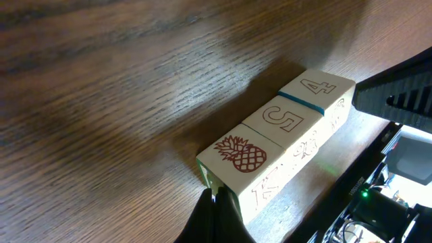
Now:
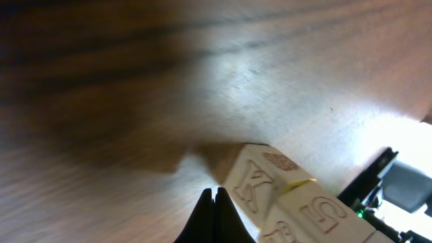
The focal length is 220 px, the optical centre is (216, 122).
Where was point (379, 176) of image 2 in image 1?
[383, 152]
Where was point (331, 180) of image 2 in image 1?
[327, 162]
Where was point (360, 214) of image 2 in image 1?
[365, 194]
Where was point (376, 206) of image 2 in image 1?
[383, 183]
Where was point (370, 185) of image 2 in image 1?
[373, 162]
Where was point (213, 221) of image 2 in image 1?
on the gripper
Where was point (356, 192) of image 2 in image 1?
[358, 171]
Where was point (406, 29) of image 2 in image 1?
out of view
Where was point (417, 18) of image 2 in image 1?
out of view
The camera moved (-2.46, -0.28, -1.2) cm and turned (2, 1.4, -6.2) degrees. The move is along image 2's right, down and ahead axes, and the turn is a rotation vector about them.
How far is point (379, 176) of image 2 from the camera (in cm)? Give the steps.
Match in image 1: (383, 152)
Lens distortion: small
With the camera's turn undone = (383, 152) rotated by (-2, -1.4, 6.2) degrees = (371, 177)
Parallax in x = 371 - 379 = -8 px, too small to triangulate
Estimated depth ≈ 40.4 cm
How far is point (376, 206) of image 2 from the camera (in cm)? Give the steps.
Match in image 1: (383, 183)
Lens distortion: small
With the camera's turn undone = (383, 183) rotated by (-2, -1.4, 6.2) degrees = (369, 208)
Parallax in x = 369 - 376 = -7 px, too small to triangulate
Estimated depth ≈ 39.3 cm
